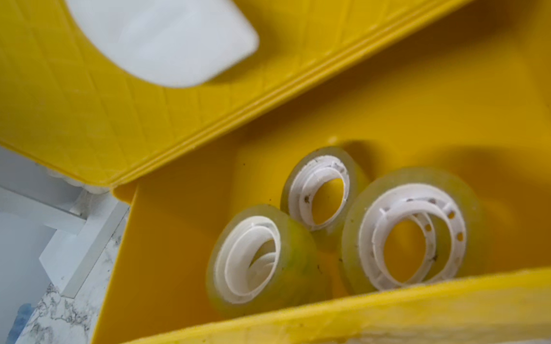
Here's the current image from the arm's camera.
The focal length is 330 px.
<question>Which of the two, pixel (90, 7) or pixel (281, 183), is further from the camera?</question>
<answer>pixel (281, 183)</answer>
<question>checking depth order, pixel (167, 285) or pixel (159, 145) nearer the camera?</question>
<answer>pixel (159, 145)</answer>
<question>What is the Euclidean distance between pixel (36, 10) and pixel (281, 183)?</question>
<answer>approximately 119 millimetres</answer>
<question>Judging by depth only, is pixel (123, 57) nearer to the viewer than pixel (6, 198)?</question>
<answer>yes</answer>
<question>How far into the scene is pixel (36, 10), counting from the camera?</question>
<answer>approximately 97 millimetres</answer>
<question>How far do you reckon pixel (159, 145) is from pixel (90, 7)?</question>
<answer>approximately 54 millimetres</answer>
